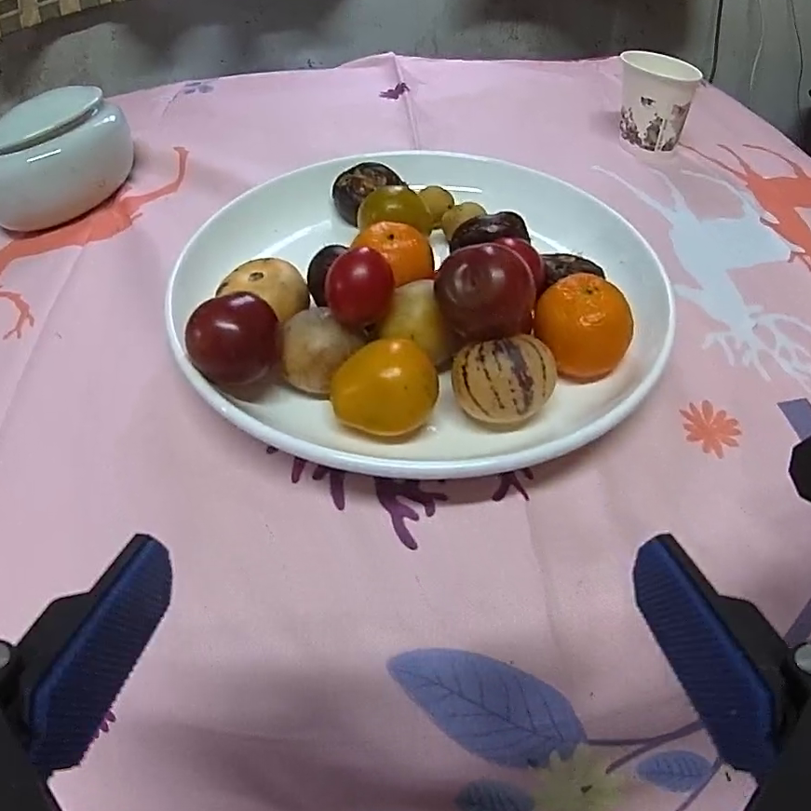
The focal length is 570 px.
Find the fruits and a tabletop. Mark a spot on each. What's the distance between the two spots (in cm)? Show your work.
Fruits: at (415, 314), depth ≈ 24.1 cm
Tabletop: at (306, 704), depth ≈ 17.0 cm
Gap in the image plane ≈ 14.3 cm
Depth gap = 24.1 − 17.0 = 7.1 cm
Distance = √(gap in the image plane² + depth gap²) = √(14.3² + 7.1²) = 16.0 cm
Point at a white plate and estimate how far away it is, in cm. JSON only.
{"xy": [624, 268], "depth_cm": 30.3}
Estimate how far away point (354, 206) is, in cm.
34.2
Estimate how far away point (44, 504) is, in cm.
21.6
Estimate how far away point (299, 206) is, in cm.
34.9
